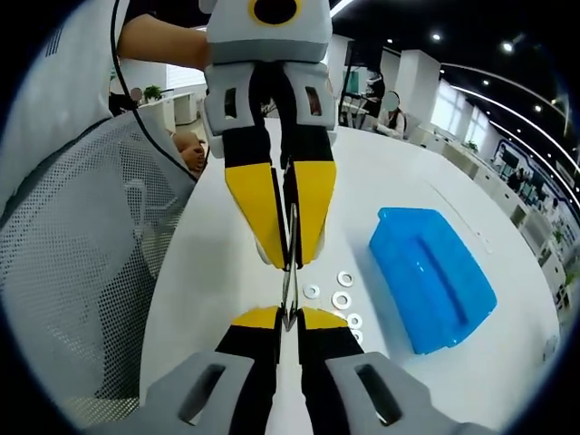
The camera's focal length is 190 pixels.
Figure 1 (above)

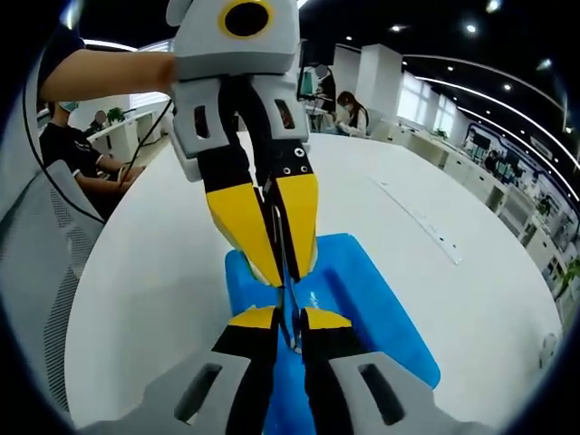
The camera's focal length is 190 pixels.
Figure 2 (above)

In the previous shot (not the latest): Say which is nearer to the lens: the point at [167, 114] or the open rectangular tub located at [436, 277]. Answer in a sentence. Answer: The open rectangular tub located at [436, 277] is nearer.
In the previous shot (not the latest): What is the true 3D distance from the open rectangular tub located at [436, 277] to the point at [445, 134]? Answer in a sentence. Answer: I get 559.4 cm.
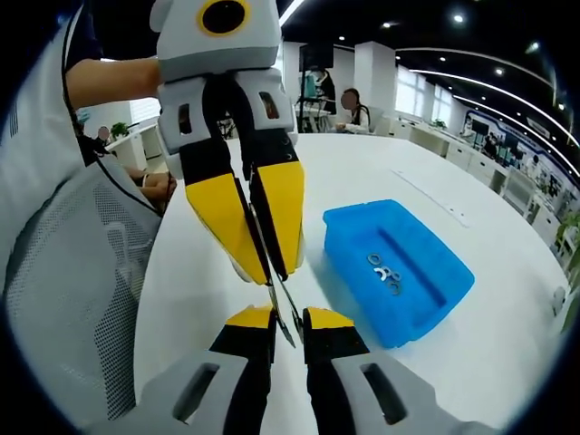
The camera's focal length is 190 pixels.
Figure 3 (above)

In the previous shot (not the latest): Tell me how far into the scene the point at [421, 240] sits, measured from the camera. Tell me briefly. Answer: 27.2 cm from the camera.
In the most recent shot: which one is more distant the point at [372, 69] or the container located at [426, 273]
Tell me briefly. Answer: The point at [372, 69], by depth.
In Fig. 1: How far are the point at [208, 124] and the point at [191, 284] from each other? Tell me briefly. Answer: Roughly 14.5 cm.
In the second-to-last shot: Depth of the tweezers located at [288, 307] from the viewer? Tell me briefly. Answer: Estimated at 9.4 cm.
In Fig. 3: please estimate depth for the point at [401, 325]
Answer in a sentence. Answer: It's about 11.5 cm away.
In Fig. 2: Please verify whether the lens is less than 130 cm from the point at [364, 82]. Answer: no
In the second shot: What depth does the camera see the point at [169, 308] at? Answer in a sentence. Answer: It's about 14.8 cm away.
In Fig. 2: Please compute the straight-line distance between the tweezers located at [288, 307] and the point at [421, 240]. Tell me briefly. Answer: ~28.7 cm
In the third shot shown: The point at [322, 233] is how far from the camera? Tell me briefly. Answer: Somewhere near 27.1 cm.
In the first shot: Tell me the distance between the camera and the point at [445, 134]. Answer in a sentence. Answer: The point at [445, 134] sits about 343.8 cm away.
